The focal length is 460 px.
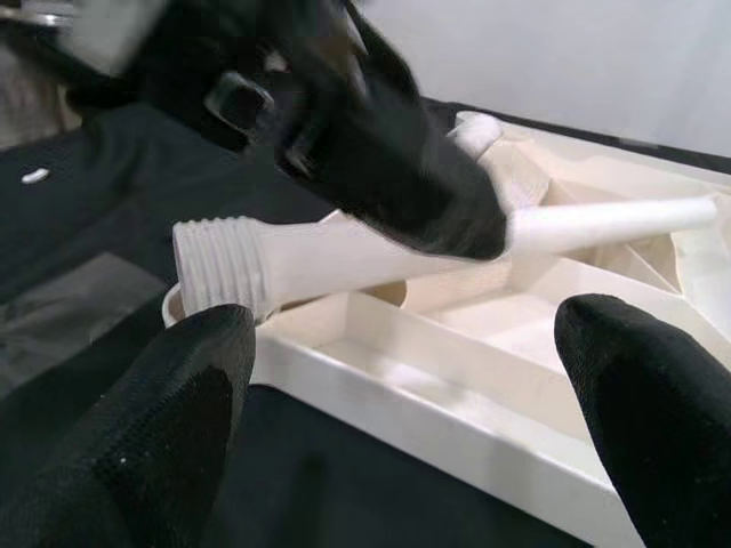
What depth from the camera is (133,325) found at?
0.247 m

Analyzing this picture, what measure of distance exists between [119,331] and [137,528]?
211mm

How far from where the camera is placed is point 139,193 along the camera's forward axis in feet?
1.201

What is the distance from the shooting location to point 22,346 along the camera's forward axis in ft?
0.753

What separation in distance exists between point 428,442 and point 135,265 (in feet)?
0.703

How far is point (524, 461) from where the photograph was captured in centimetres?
16.5

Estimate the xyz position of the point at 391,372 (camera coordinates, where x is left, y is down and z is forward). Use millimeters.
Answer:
(-14, 54, 237)

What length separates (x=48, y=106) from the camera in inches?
30.07

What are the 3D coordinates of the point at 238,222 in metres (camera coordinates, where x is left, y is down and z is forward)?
(0.049, -0.018, 0.176)

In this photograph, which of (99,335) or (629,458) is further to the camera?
(99,335)

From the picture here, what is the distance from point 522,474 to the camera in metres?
0.169

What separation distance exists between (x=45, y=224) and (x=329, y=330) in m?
0.235

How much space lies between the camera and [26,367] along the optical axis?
219mm

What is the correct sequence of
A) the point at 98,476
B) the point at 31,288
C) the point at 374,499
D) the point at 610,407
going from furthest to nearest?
1. the point at 31,288
2. the point at 374,499
3. the point at 610,407
4. the point at 98,476

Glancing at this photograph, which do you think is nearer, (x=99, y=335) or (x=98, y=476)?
(x=98, y=476)

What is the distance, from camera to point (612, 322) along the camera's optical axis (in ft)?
0.270

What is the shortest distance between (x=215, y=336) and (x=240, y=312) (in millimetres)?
15

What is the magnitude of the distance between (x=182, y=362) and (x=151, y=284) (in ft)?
0.755

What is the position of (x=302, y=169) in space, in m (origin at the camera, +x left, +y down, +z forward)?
(0.013, -0.021, 0.097)

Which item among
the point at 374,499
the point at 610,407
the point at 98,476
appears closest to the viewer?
the point at 98,476

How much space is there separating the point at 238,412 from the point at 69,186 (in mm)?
368

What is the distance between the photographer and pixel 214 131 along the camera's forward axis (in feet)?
0.331
